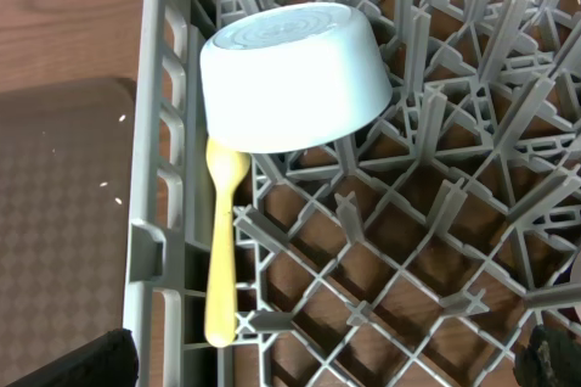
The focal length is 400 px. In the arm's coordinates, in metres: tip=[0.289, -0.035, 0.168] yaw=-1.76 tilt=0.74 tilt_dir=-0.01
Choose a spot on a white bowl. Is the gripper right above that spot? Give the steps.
White bowl: pixel (298, 89)
Where the gripper would land: (365, 348)
Gap right in the picture: about -0.024 m
Gap up in the picture: about 0.125 m
Picture right, in the arm's axes = (cos(yaw), sin(yaw)) = (cos(-1.76), sin(-1.76)) = (-0.188, -0.982)
Picture up, in the arm's axes = (-sin(yaw), cos(yaw)) = (0.982, -0.188)
Move = gap right * picture right + gap up * picture up = -0.024 * (-0.188, -0.982) + 0.125 * (0.982, -0.188) = (0.127, 0.000) m
Target = tip + move = (0.289, -0.035) + (0.127, 0.000) = (0.416, -0.035) m
Length of the move = sqrt(0.127^2 + 0.000^2) = 0.127 m
Lined up (within 0.02 m)? 0.127 >= 0.02, so no
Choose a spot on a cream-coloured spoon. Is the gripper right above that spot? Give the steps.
Cream-coloured spoon: pixel (227, 162)
Where the gripper would land: (365, 348)
Gap right in the picture: about -0.091 m
Gap up in the picture: about 0.123 m
Picture right, in the arm's axes = (cos(yaw), sin(yaw)) = (cos(-1.76), sin(-1.76)) = (-0.188, -0.982)
Picture up, in the arm's axes = (-sin(yaw), cos(yaw)) = (0.982, -0.188)
Move = gap right * picture right + gap up * picture up = -0.091 * (-0.188, -0.982) + 0.123 * (0.982, -0.188) = (0.138, 0.066) m
Target = tip + move = (0.289, -0.035) + (0.138, 0.066) = (0.427, 0.031) m
Length of the move = sqrt(0.138^2 + 0.066^2) = 0.153 m
Lined up (within 0.02 m)? 0.153 >= 0.02, so no
